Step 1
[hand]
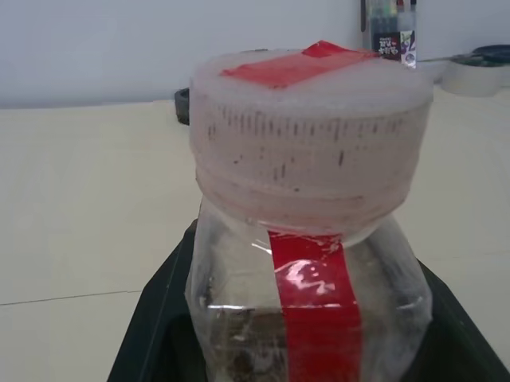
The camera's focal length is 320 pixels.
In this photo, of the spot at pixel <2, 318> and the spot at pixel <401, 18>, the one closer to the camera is the spot at pixel <2, 318>.
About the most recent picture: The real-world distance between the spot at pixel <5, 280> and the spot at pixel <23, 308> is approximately 3.5 centimetres.
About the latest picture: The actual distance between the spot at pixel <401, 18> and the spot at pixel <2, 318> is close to 57.2 centimetres.
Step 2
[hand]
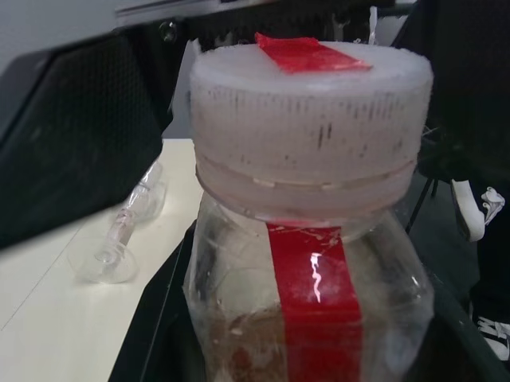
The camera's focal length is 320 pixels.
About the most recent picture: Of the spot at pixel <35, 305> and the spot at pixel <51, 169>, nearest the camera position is the spot at pixel <51, 169>.
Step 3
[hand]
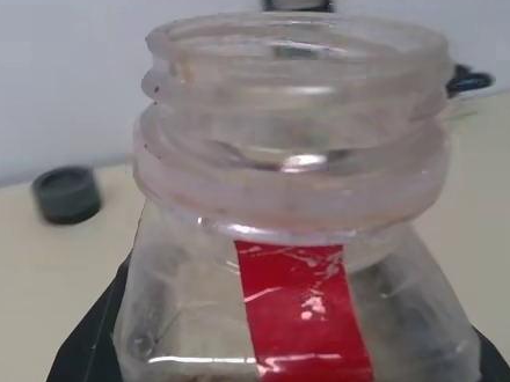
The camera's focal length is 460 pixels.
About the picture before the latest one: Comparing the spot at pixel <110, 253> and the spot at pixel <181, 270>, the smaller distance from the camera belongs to the spot at pixel <181, 270>.
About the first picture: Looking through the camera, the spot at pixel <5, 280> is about 22.0 centimetres away.
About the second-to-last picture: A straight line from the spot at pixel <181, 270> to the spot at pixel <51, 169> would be 3.3 centimetres long.
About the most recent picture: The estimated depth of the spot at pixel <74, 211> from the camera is 43.0 centimetres.
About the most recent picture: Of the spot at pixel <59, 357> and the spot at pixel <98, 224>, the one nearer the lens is the spot at pixel <59, 357>.
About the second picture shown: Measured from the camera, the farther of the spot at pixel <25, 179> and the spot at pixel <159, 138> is the spot at pixel <159, 138>.
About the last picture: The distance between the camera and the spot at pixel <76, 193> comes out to 42.7 centimetres.
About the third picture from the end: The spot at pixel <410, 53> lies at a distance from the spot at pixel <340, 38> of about 11.6 centimetres.
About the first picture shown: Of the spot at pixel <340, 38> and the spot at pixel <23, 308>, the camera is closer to the spot at pixel <23, 308>.
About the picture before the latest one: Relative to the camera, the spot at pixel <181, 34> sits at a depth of 8.6 centimetres.
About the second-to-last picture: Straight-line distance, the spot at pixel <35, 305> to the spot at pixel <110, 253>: 8.5 centimetres.
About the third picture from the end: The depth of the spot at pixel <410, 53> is 47.5 centimetres.
